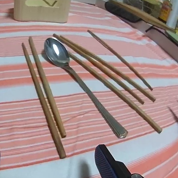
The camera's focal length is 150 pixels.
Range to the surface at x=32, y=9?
36.3 centimeters.
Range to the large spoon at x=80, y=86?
21.9 centimeters.
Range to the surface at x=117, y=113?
20.0 centimeters.
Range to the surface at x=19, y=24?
35.1 centimeters.
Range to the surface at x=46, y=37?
31.6 centimeters.
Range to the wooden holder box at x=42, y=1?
35.7 centimeters.
